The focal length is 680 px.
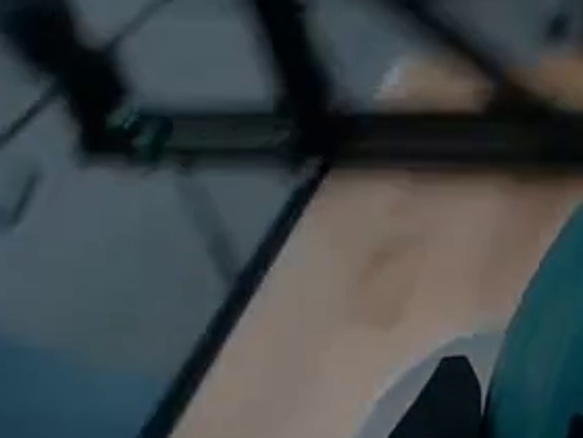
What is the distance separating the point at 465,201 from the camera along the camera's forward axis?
0.515m

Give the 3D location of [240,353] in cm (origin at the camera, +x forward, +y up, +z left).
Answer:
(46.9, -9.2, 3.3)

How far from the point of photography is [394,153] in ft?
1.891

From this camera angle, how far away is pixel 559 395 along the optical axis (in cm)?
6.6

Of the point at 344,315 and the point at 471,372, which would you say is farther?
the point at 344,315

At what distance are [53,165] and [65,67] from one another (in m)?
1.822

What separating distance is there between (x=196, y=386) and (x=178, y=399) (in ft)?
0.046

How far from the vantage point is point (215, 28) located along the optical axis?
2.922 meters

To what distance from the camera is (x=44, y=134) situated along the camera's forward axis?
2.587 meters

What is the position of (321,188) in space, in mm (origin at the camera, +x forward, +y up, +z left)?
(584, 25, -28)

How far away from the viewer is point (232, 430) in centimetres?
42.1

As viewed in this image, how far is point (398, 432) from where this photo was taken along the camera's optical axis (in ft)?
0.251

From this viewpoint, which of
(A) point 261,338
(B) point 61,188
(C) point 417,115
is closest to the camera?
(A) point 261,338

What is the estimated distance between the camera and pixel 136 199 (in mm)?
2091

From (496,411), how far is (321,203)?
0.490 metres

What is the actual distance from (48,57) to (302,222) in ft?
0.917

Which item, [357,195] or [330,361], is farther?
[357,195]

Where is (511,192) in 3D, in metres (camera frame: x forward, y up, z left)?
(0.507, 0.021, -0.170)

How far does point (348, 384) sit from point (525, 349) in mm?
348

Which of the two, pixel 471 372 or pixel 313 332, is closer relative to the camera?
pixel 471 372

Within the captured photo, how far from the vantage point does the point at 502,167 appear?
53.2 centimetres

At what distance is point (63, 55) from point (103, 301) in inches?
46.70

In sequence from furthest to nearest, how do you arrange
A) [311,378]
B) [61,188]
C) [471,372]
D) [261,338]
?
[61,188], [261,338], [311,378], [471,372]
